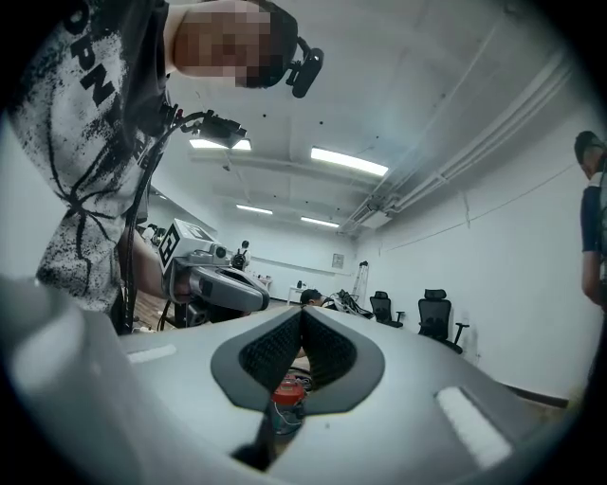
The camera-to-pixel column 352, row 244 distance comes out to 6.81 m.
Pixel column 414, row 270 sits 2.74 m from the camera.
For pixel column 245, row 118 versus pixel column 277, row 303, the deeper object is pixel column 277, row 303.
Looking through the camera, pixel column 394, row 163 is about 2.84 m away.
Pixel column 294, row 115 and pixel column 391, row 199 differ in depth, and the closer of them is pixel column 294, row 115.
